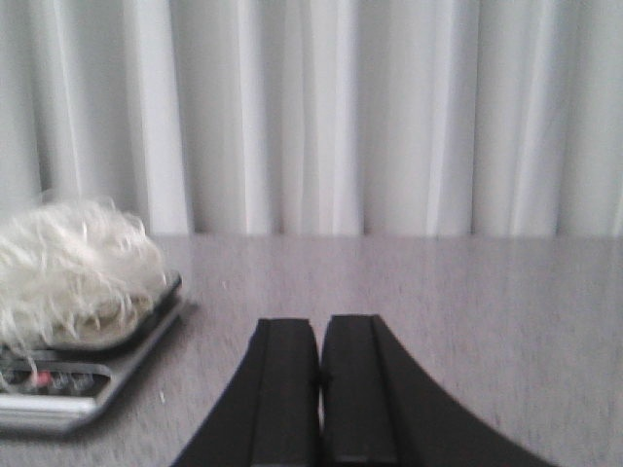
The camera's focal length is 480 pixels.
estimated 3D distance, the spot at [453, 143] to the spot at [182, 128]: 40.6 centimeters.
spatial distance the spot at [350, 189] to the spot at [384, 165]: 6.2 centimeters.
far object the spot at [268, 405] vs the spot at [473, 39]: The spot at [473, 39].
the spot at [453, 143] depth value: 70.9 centimeters.
